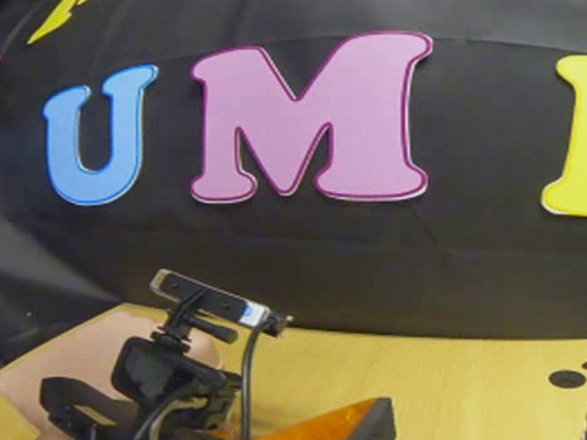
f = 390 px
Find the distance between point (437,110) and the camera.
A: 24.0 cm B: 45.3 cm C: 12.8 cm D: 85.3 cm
B

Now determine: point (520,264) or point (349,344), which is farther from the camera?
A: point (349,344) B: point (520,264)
A

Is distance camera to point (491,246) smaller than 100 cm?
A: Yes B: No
A

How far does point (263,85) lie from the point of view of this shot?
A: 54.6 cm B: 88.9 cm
A

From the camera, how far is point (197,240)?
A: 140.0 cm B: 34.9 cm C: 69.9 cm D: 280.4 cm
C

